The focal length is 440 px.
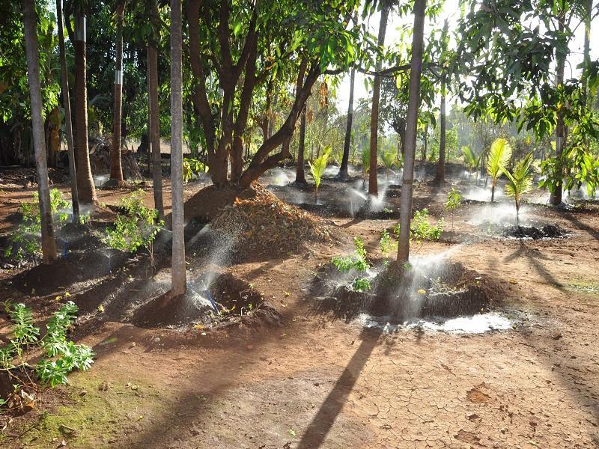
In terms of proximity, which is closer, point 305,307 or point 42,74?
point 305,307

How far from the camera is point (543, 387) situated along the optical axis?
3838mm

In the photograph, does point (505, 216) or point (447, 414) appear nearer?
point (447, 414)

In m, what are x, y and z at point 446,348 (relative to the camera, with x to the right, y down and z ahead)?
(1.53, 1.29, 4.59)

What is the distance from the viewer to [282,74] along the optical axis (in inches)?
376

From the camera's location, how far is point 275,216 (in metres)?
8.75

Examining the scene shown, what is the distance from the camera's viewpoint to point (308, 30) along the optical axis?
176 inches

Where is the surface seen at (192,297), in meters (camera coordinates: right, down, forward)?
(-1.27, 0.87, 5.24)

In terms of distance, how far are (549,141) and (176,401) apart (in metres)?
32.2

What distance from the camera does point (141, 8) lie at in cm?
620

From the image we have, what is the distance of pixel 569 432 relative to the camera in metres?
3.22

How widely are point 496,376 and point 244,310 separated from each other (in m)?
2.86

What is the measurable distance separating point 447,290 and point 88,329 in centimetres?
442

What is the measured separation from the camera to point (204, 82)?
9.10 m

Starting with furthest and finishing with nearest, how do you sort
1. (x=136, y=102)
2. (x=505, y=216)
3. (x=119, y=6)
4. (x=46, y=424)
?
(x=136, y=102) → (x=505, y=216) → (x=119, y=6) → (x=46, y=424)

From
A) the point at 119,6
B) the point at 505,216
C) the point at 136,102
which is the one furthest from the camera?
the point at 136,102

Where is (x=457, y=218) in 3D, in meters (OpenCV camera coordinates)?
(4.80, -0.19, 13.42)

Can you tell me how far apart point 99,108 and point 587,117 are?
2234cm

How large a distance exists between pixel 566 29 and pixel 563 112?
103 cm

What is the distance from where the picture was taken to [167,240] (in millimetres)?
8094

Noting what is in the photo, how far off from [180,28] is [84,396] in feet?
11.8

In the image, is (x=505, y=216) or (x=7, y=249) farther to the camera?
(x=505, y=216)

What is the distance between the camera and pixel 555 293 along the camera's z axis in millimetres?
6238
